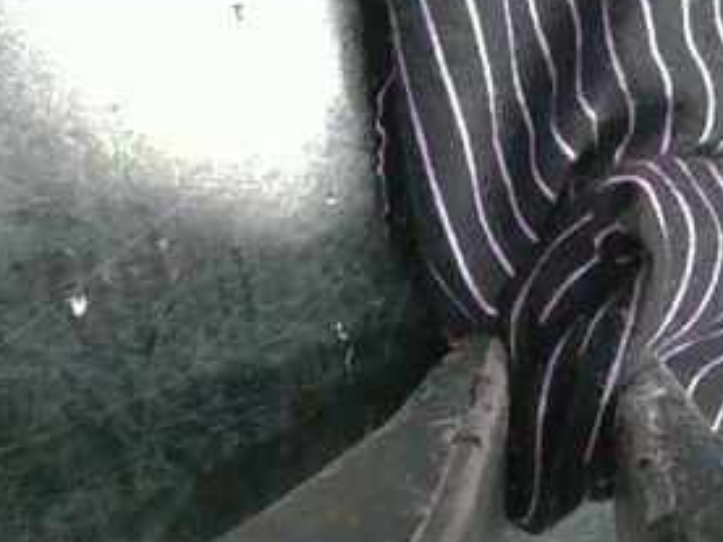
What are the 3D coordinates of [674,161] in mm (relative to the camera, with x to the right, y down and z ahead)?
(37, -13, 131)

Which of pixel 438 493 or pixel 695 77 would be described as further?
pixel 695 77

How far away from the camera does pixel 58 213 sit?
12.2cm

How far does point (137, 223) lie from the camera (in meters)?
0.127

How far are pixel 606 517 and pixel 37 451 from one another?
92 mm

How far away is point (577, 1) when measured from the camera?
0.138 m

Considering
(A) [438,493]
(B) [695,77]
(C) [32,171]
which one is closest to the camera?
(A) [438,493]

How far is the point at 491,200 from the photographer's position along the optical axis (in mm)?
137

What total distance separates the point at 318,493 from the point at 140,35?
0.174ft

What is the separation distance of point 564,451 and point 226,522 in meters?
0.042

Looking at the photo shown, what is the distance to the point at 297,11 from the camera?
12.9 centimetres

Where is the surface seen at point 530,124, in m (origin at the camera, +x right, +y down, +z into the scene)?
(0.021, -0.018, 0.138)

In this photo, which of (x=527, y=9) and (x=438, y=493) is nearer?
(x=438, y=493)

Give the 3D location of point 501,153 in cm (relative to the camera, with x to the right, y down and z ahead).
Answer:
(1.7, -1.4, 13.6)

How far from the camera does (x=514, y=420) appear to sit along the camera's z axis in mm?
134

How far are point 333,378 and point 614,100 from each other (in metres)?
0.050

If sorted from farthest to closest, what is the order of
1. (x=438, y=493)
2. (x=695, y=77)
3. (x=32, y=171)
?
(x=695, y=77), (x=32, y=171), (x=438, y=493)

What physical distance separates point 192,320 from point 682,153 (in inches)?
2.50

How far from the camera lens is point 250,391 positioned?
0.460ft

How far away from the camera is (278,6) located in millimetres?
127

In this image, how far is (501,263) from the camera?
0.457 feet
